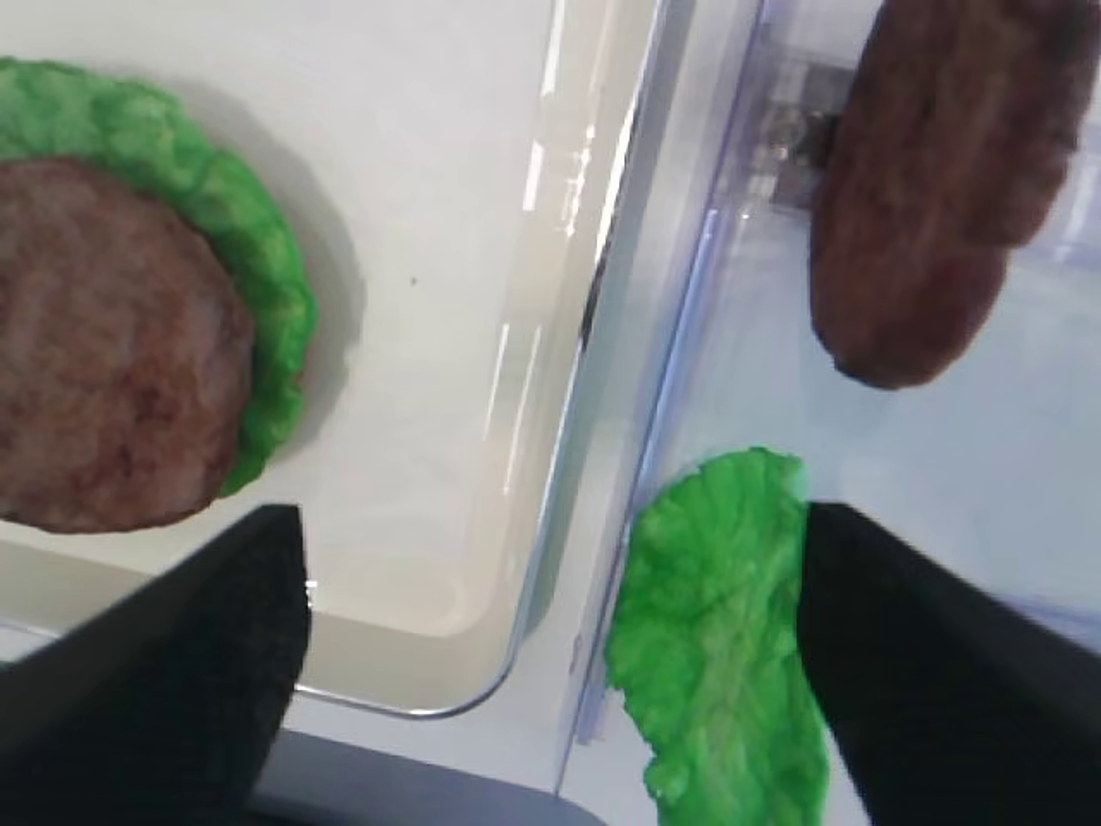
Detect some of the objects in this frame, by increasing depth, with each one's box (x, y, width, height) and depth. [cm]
brown meat patty: [812, 0, 289, 389]; 12.6 cm
brown meat patty: [0, 158, 253, 375]; 19.2 cm
green lettuce leaf: [0, 59, 317, 437]; 20.2 cm
white tray: [0, 0, 655, 714]; 21.9 cm
green lettuce leaf: [606, 449, 223, 377]; 23.1 cm
clear plastic container: [602, 0, 499, 650]; 23.3 cm

